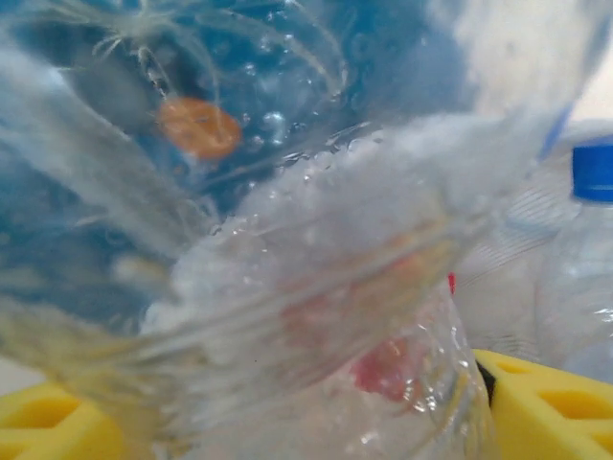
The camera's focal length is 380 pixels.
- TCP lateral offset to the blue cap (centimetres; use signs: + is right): 9.1
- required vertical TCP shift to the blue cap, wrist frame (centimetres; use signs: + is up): 4.0
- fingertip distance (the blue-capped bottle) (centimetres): 15.0
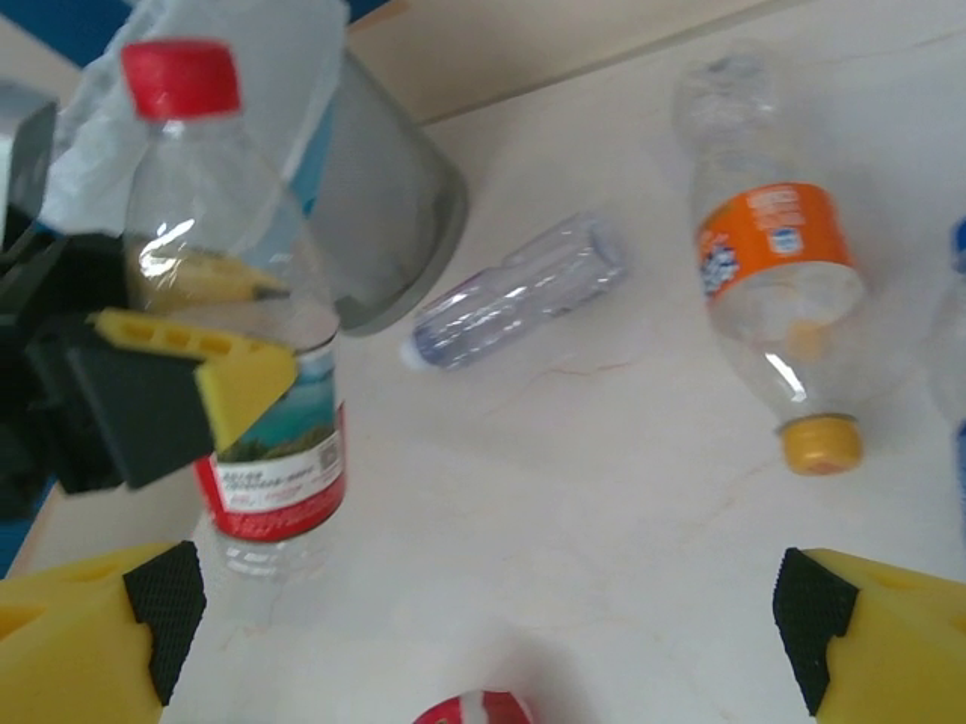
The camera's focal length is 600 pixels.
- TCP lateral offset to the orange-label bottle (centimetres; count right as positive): 13.2
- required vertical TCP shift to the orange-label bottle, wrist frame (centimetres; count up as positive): 0.5
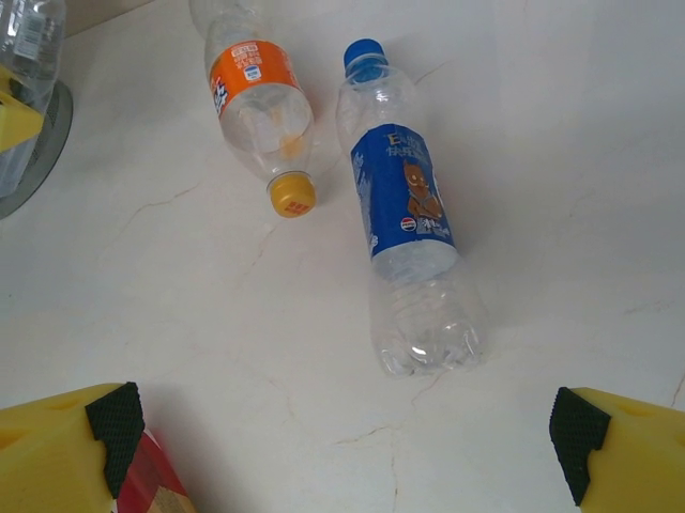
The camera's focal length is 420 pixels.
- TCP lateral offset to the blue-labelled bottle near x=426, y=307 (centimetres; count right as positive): 4.0
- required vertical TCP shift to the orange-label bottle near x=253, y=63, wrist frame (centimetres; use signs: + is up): 6.1
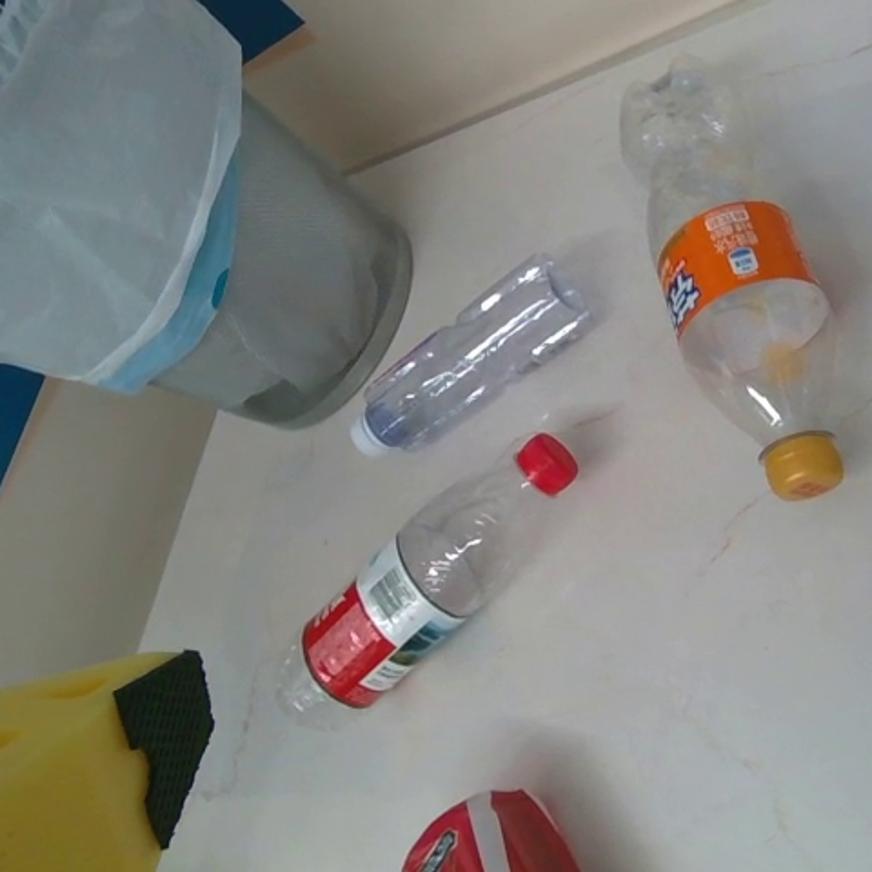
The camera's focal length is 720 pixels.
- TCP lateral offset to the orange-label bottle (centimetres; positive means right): 8.2
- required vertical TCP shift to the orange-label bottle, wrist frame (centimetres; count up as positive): 0.5
